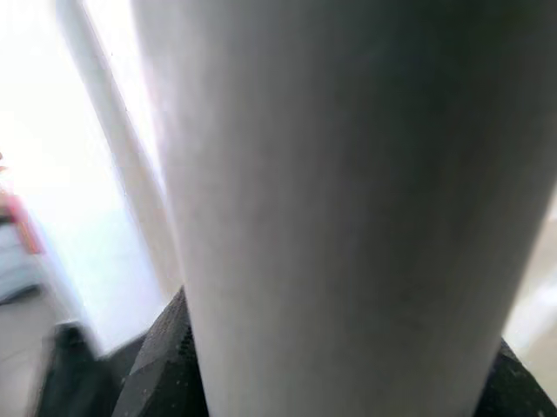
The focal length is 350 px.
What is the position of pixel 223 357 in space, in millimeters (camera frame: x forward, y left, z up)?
(61, 9, -27)

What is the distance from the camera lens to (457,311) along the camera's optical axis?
0.175 feet

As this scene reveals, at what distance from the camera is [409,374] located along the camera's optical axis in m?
0.06

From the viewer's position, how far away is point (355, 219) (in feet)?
0.15

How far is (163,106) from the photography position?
0.05m

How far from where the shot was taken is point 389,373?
0.182 feet

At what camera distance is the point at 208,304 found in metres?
0.06

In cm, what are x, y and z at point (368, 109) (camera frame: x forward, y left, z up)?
(4.2, -1.1, 1.1)

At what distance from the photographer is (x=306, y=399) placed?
5.8 cm

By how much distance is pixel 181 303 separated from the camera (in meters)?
0.07

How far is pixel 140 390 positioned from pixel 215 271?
0.03 m

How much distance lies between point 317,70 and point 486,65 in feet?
0.06

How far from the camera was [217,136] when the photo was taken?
0.158 feet

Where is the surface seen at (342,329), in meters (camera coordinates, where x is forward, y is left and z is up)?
(0.052, -0.010, -0.019)

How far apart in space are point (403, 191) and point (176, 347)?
0.05 meters

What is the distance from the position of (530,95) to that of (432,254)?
0.91 inches
